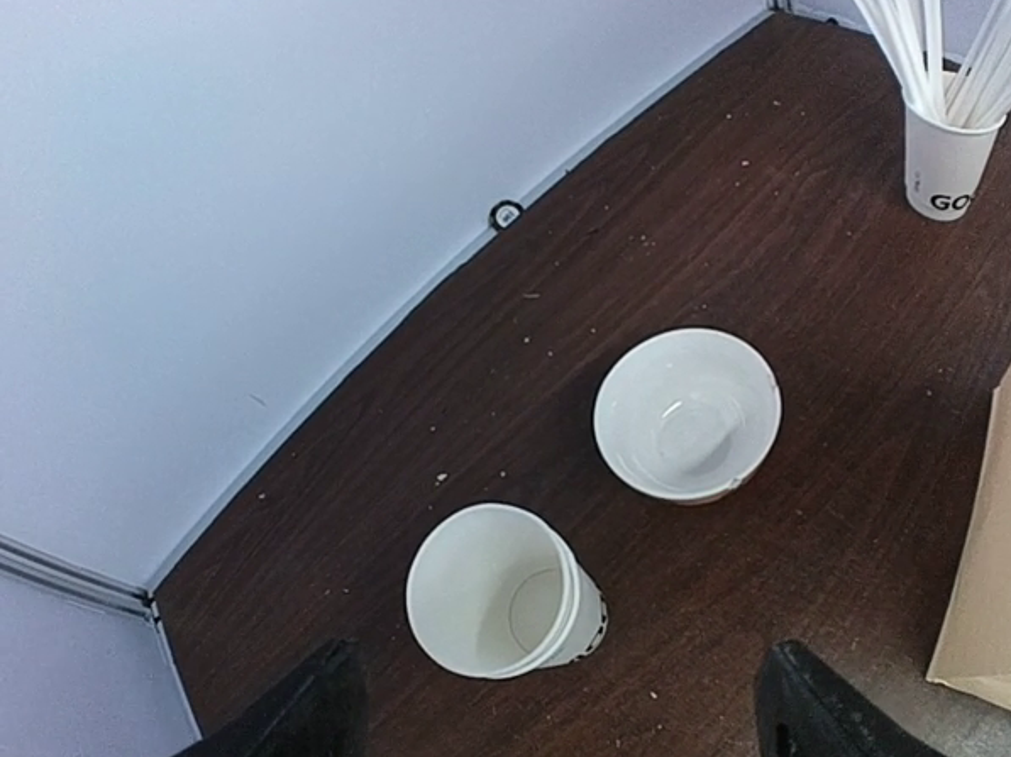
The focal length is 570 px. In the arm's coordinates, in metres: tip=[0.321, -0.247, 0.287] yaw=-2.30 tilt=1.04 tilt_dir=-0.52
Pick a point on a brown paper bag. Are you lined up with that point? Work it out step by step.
Brown paper bag: at (1010, 647)
Where the gripper would land if lowered straight down: (707, 696)
Error right in the picture: about 0.149 m
Error up in the picture: about -0.006 m (as if seen from straight overhead; perspective puts the point's pixel above the landing spot)
Picture right, in the arm's axes = (cos(yaw), sin(yaw)) = (cos(-2.30), sin(-2.30)) = (-0.666, -0.746)
Picture up, in the arm's axes = (-sin(yaw), cos(yaw)) = (0.746, -0.666)
Move = error right * picture right + error up * picture up = 0.149 * (-0.666, -0.746) + (-0.006) * (0.746, -0.666) = (-0.104, -0.107) m
Goal = tip + move = (0.321, -0.247) + (-0.104, -0.107) = (0.217, -0.354) m
Distance to move = sqrt((-0.104)^2 + (-0.107)^2) = 0.149 m
Lined up (within 0.02 m)? 0.149 >= 0.02, so no
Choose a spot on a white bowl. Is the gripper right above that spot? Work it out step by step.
White bowl: at (690, 405)
Where the gripper would land if lowered straight down: (707, 696)
Error right in the picture: about 0.007 m (as if seen from straight overhead; perspective puts the point's pixel left of the landing spot)
Error up in the picture: about 0.195 m
Picture right, in the arm's axes = (cos(yaw), sin(yaw)) = (cos(-2.30), sin(-2.30)) = (-0.666, -0.746)
Picture up, in the arm's axes = (-sin(yaw), cos(yaw)) = (0.746, -0.666)
Move = error right * picture right + error up * picture up = 0.007 * (-0.666, -0.746) + 0.195 * (0.746, -0.666) = (0.141, -0.135) m
Goal = tip + move = (0.321, -0.247) + (0.141, -0.135) = (0.462, -0.382) m
Distance to move = sqrt(0.141^2 + (-0.135)^2) = 0.195 m
Lined up (within 0.02 m)? 0.195 >= 0.02, so no
